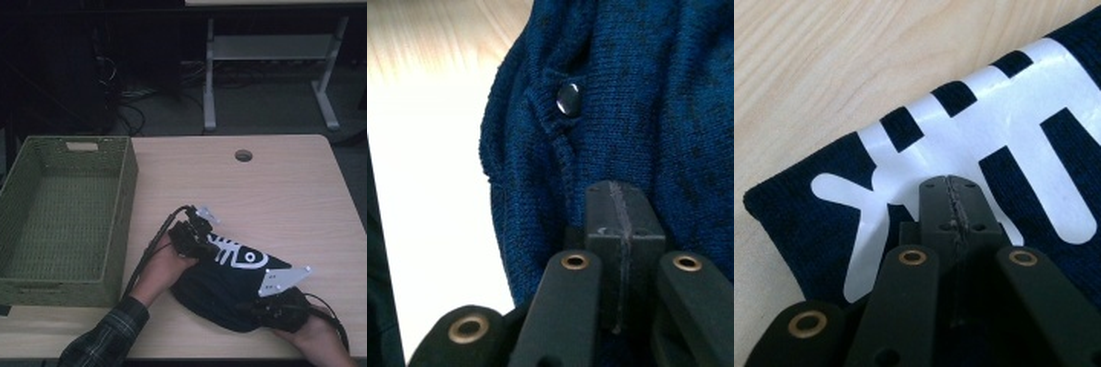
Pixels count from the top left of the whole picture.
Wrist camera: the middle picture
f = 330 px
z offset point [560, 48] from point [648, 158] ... 3.1 cm.
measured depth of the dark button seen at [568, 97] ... 11.3 cm.
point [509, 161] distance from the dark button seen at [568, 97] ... 3.1 cm.
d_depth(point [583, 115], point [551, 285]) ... 4.8 cm.
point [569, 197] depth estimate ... 10.6 cm.
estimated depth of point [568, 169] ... 10.8 cm.
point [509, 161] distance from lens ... 12.3 cm.
